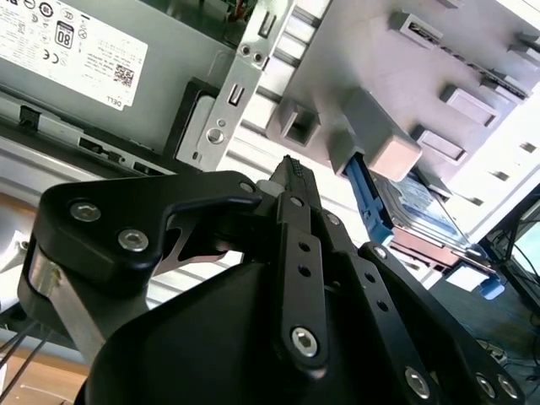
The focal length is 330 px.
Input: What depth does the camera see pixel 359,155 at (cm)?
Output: 33 centimetres
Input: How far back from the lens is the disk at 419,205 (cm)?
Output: 29 centimetres
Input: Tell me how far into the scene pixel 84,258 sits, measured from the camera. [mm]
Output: 70 millimetres
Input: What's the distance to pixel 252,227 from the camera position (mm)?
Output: 110 millimetres
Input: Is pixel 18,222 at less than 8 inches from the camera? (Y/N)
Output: N
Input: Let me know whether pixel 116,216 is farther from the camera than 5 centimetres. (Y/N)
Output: Y
